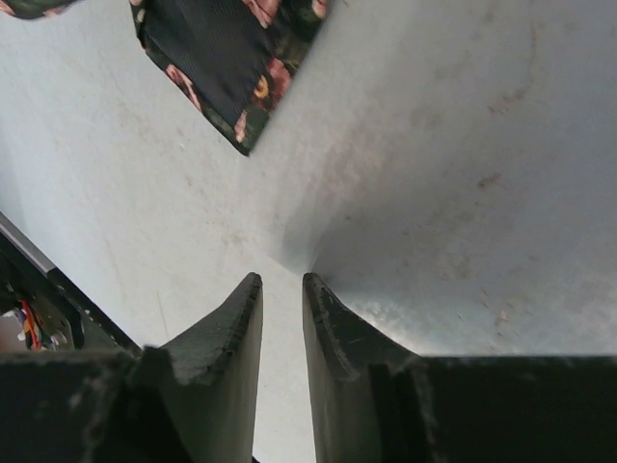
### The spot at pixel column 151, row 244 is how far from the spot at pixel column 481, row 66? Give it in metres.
~0.169 m

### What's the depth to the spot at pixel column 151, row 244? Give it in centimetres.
~20.6 cm

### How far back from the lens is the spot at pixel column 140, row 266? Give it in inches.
~8.8 in

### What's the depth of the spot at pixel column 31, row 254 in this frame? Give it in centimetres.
~31.6 cm

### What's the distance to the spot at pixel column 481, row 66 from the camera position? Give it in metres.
~0.092 m

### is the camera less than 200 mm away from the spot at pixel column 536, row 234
yes

